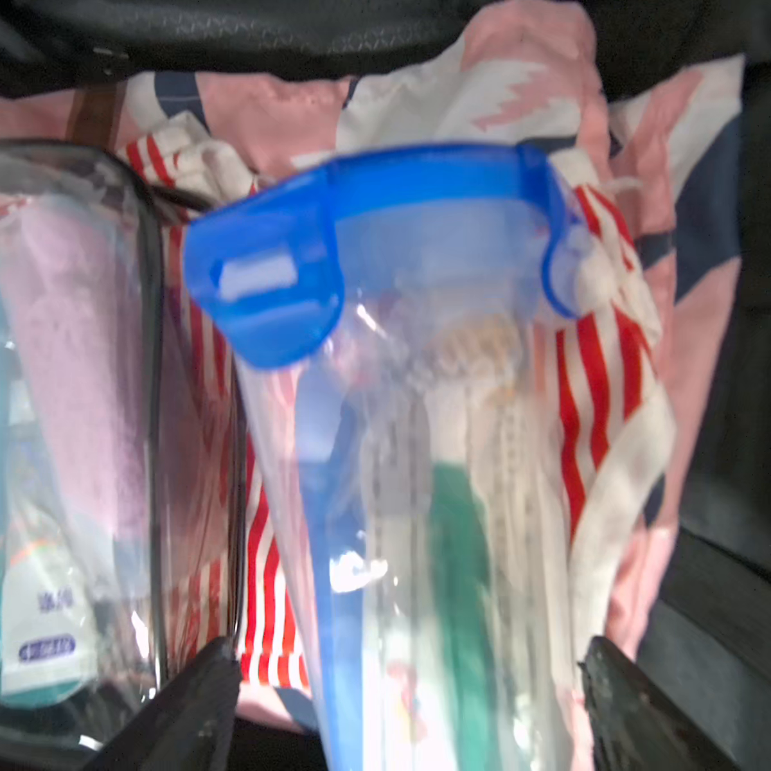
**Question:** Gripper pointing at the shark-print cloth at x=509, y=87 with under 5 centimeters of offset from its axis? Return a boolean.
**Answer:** False

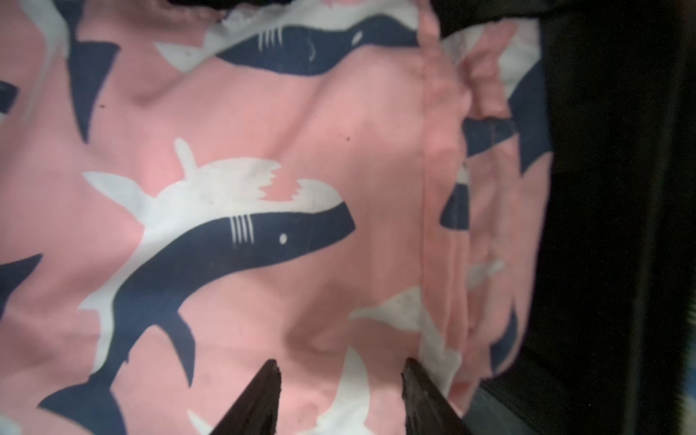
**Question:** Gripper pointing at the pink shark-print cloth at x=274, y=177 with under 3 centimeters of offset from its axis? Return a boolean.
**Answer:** False

